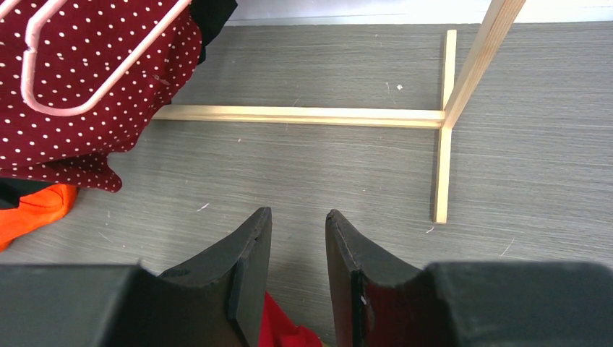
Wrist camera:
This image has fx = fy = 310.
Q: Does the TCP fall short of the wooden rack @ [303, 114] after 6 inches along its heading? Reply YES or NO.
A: YES
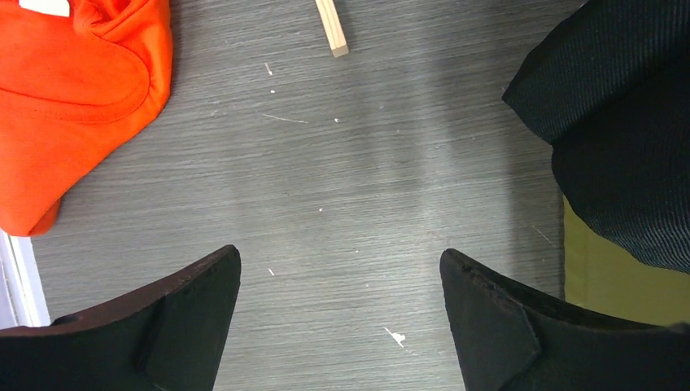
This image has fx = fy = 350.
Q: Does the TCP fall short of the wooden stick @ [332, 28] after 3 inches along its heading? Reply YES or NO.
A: YES
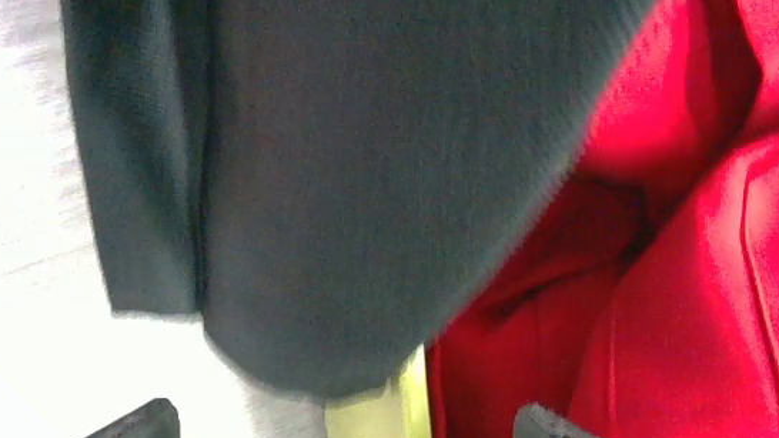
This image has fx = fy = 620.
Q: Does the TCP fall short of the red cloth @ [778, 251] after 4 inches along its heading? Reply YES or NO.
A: NO
